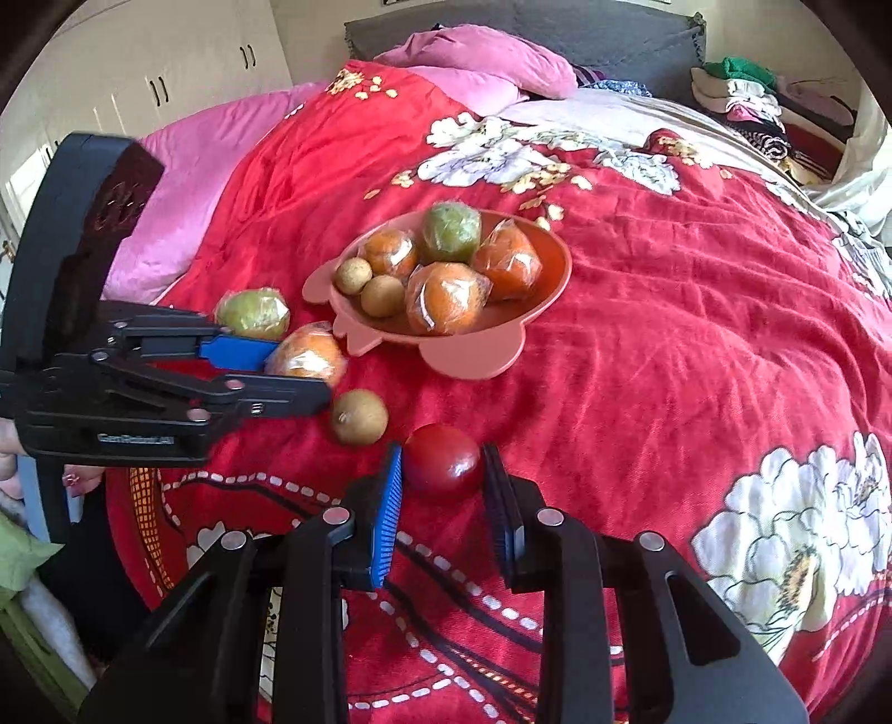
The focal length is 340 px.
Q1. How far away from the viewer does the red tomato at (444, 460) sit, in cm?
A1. Around 10.7cm.

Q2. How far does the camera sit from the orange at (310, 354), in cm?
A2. Around 15.2cm.

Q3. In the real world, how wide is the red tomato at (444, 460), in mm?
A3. That'd be about 26mm.

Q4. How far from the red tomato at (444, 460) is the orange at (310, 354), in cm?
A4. About 8.5cm.

